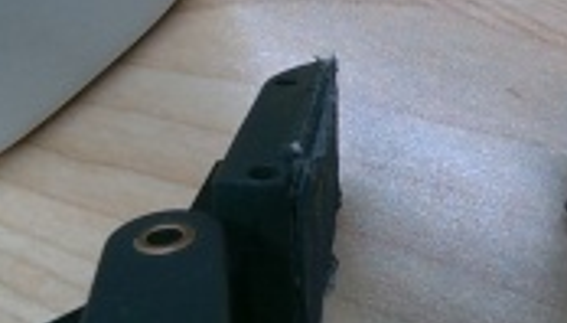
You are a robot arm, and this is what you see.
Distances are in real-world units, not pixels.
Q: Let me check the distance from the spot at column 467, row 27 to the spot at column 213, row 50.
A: 4.5 centimetres
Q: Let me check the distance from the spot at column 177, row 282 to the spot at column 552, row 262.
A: 6.1 centimetres
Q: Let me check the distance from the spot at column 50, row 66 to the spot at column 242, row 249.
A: 5.7 centimetres
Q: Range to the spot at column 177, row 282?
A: 6.6 centimetres
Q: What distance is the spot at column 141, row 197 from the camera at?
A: 11.9 centimetres
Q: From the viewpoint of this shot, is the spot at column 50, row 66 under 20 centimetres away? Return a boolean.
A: true
